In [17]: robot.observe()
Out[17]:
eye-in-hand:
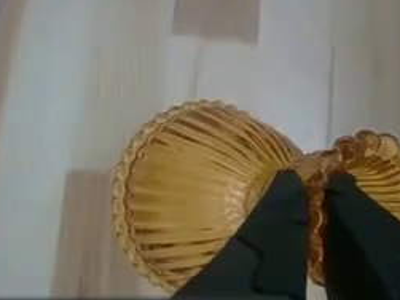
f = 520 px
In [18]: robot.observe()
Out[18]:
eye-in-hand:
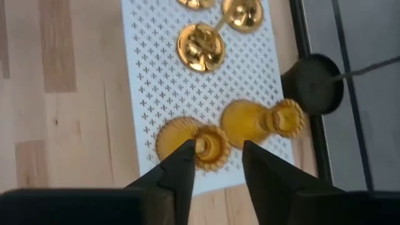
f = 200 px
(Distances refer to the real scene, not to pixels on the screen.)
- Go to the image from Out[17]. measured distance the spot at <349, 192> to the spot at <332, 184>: 0.5 cm
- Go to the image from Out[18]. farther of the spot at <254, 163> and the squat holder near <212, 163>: The squat holder near <212, 163>
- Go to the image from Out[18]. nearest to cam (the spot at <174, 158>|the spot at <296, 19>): The spot at <174, 158>
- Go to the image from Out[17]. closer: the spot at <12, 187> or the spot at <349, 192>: The spot at <349, 192>
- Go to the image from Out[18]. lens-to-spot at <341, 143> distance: 166.5 cm
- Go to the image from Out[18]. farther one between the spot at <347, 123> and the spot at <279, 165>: The spot at <347, 123>
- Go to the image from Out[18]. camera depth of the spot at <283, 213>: 6.3 cm
